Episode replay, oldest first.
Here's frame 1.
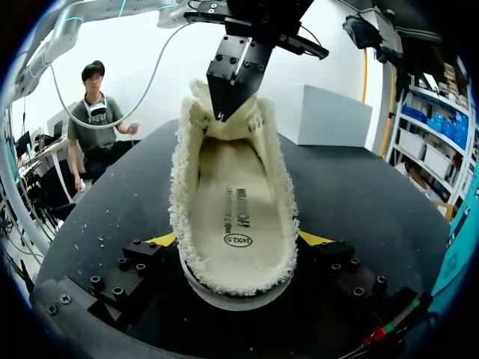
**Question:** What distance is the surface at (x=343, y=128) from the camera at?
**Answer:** 34.8 centimeters

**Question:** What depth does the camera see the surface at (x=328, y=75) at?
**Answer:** 115.4 centimeters

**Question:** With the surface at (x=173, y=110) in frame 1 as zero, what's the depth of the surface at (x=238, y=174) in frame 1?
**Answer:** -107.3 centimeters

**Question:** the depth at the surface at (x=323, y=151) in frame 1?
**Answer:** 32.7 centimeters

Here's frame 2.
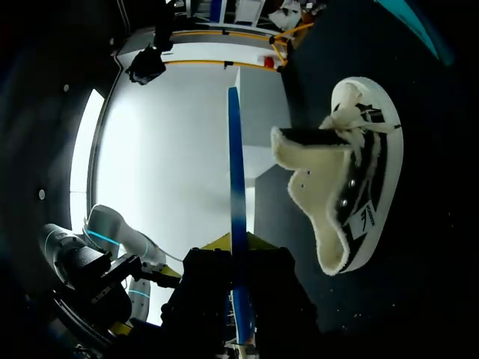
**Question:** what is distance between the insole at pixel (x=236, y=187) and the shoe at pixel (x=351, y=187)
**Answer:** 10.1 centimeters

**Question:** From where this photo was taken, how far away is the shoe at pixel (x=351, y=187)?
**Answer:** 11.2 centimeters

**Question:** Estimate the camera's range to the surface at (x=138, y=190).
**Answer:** 141.0 centimeters

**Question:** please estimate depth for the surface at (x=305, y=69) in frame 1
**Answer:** 114.8 centimeters

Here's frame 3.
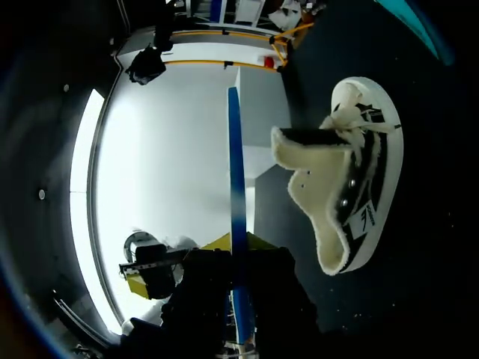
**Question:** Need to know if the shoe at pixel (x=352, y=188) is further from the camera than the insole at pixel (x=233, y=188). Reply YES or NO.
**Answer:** YES

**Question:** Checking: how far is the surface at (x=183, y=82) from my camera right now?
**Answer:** 166.6 centimeters

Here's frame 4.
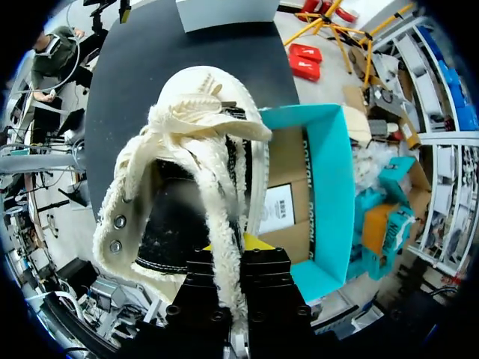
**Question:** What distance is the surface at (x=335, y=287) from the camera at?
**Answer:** 26.3 centimeters

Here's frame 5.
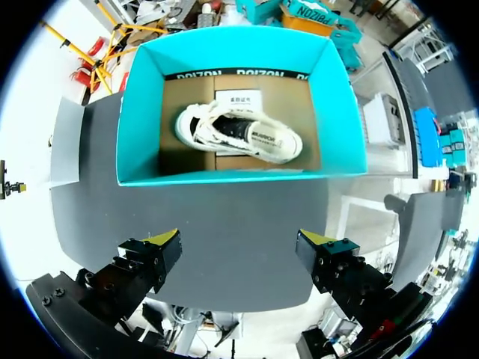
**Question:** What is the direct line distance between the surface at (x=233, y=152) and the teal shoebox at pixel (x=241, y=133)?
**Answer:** 8.9 centimeters

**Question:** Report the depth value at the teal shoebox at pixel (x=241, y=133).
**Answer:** 26.2 centimeters

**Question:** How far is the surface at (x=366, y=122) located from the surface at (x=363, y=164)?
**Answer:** 29.5 centimeters

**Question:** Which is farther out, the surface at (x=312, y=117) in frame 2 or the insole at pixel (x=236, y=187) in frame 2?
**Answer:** the surface at (x=312, y=117) in frame 2

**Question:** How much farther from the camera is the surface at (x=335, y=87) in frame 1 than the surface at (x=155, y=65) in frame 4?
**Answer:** 89.4 centimeters

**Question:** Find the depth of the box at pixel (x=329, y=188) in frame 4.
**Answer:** 29.4 centimeters

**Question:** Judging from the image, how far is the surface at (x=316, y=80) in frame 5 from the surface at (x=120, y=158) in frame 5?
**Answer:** 44.2 centimeters

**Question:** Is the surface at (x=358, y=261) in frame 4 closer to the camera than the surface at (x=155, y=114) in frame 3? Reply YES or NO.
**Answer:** YES

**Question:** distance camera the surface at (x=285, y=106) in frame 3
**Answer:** 40.6 centimeters

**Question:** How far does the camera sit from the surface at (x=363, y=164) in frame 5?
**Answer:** 20.4 centimeters

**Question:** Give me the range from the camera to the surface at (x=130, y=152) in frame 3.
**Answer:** 143.5 centimeters

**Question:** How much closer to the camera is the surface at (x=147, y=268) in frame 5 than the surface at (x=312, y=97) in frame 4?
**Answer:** 105.0 centimeters

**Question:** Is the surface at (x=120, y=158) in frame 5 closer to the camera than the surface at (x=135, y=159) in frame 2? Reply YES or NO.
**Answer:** YES

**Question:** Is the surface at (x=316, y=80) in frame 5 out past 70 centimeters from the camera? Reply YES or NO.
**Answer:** NO

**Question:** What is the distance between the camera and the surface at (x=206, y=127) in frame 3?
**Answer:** 163.9 centimeters

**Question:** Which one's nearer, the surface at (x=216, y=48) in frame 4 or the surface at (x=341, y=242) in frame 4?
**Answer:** the surface at (x=341, y=242) in frame 4

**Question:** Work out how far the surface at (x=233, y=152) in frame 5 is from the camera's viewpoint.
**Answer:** 34.8 centimeters

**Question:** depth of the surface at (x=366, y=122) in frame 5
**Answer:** 36.1 centimeters

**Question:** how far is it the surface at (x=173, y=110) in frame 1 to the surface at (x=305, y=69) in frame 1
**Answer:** 129.1 centimeters

